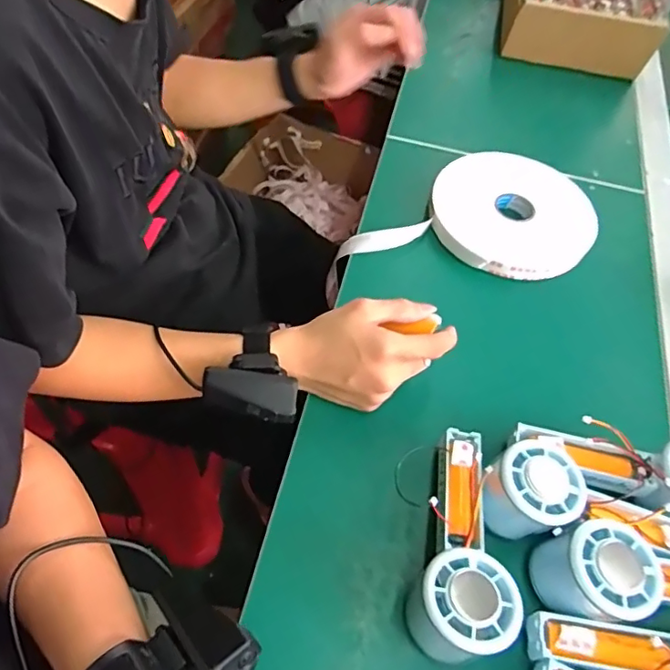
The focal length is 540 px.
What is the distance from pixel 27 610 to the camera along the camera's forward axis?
0.28 m

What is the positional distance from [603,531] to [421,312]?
0.19 meters

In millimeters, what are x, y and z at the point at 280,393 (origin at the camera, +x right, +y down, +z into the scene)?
(-41, 43, 393)

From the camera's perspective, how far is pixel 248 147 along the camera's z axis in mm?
1227

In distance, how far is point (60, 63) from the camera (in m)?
0.32

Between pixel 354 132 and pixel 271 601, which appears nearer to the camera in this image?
pixel 271 601

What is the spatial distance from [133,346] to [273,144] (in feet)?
3.38

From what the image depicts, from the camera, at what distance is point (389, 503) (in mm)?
419

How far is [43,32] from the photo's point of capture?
0.30 metres

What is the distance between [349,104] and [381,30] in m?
0.78

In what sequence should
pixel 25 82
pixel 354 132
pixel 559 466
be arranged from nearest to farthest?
pixel 25 82
pixel 559 466
pixel 354 132

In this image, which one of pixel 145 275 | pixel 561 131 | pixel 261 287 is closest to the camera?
pixel 145 275

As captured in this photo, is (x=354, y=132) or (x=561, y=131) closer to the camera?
(x=561, y=131)

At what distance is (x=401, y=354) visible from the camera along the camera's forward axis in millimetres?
405

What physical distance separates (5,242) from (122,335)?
12.9 centimetres

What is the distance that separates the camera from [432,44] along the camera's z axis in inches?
33.06

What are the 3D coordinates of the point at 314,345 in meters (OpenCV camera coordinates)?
(-0.018, 0.008, 0.420)

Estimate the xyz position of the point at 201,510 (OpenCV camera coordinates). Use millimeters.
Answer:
(-236, 308, 928)

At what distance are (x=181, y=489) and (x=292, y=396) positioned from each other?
2.048ft

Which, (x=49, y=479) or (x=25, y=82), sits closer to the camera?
(x=25, y=82)

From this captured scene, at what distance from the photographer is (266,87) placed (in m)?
0.63

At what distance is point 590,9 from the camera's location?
0.72 meters

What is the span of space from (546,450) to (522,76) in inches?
23.93
